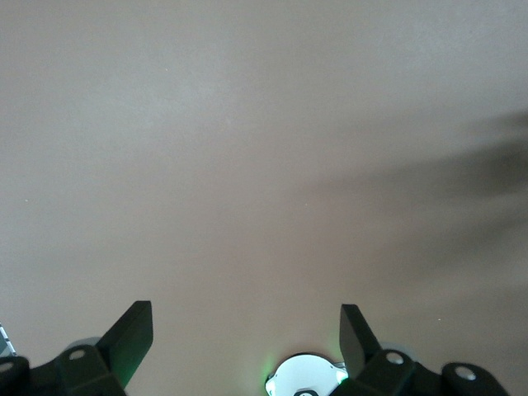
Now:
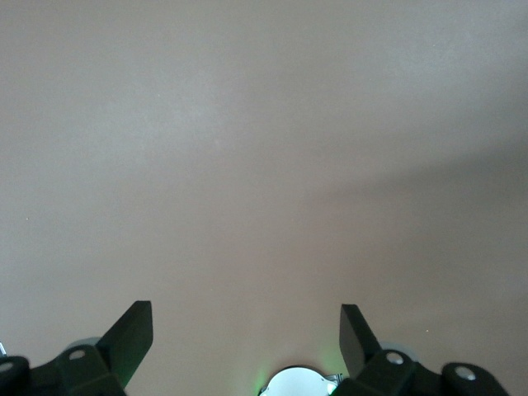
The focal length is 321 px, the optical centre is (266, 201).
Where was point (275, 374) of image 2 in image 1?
[283, 362]
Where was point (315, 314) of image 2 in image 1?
[326, 302]
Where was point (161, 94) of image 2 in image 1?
[169, 68]
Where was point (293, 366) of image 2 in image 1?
[301, 353]
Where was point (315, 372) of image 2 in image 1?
[324, 359]
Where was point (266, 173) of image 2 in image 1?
[279, 155]
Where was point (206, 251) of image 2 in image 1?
[215, 236]
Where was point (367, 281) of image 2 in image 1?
[380, 269]
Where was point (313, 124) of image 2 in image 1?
[331, 104]
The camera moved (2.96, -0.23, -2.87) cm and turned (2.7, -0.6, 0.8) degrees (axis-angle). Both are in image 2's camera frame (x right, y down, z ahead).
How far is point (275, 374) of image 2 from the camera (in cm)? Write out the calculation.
In image 1: (283, 362)
Lens distortion: small
Corrected for the turn = (283, 362) rotated by (-2.7, 0.6, -0.8) degrees = (289, 381)
Shift in x = 289 - 275 = 14 px
Pixels from centre = 289 - 266 = 23 px
Depth = (focal length * move right - pixels from centre * move ahead) / shift = (321 * 2.96 - 23 * (-2.87)) / 14 = (950.16 - (-66.01)) / 14 = 1016.17 / 14 = 72.6 cm
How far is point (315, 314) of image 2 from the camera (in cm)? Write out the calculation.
In image 1: (326, 302)
Lens distortion: small
Corrected for the turn = (326, 302) rotated by (-2.7, 0.6, -0.8) degrees = (332, 318)
Shift in x = 332 - 315 = 17 px
Pixels from centre = 332 - 266 = 66 px
Depth = (focal length * move right - pixels from centre * move ahead) / shift = (321 * 2.96 - 66 * (-2.87)) / 17 = (950.16 - (-189.42)) / 17 = 1139.58 / 17 = 67.0 cm
